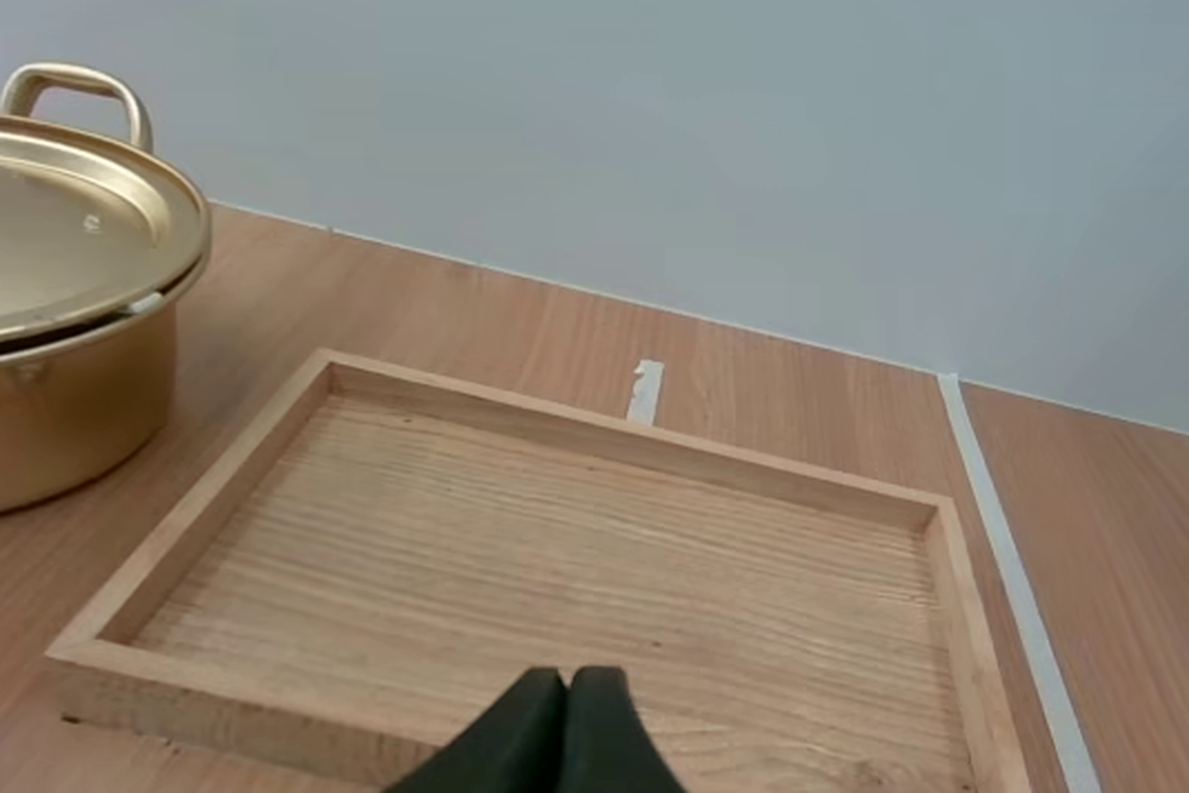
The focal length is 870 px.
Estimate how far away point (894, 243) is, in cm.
44.0
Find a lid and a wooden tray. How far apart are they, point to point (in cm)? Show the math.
Lid: pixel (74, 223), depth ≈ 28.3 cm
Wooden tray: pixel (410, 538), depth ≈ 28.7 cm
Gap across the image ≈ 15.2 cm
Depth gap = 28.7 − 28.3 = 0.4 cm
Total distance = √(gap across the image² + depth gap²) = √(15.2² + 0.4²) = 15.2 cm
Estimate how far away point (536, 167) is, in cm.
43.5
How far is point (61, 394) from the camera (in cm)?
24.8
